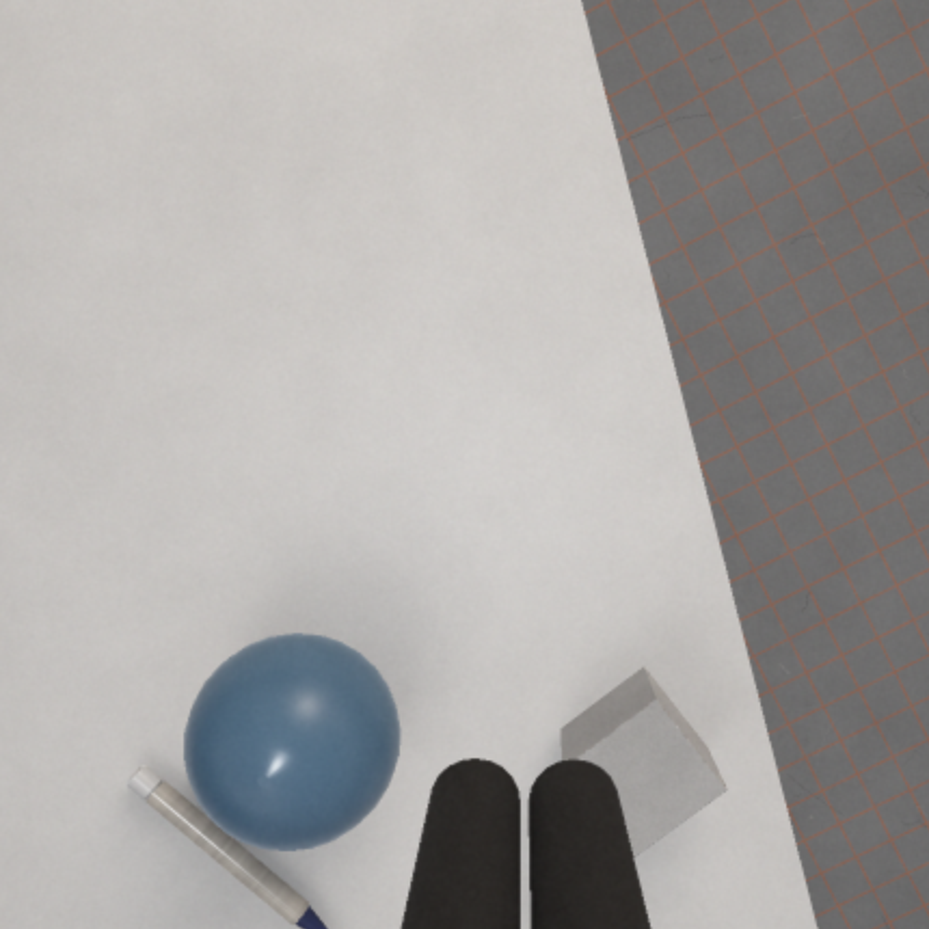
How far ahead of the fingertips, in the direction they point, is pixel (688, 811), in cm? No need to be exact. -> 17
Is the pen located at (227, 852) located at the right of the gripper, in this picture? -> No.
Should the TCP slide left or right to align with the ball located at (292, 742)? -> left
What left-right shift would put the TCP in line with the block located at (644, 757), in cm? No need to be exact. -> right 4
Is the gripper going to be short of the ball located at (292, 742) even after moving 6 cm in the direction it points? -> Yes.
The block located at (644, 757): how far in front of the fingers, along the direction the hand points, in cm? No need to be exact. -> 17
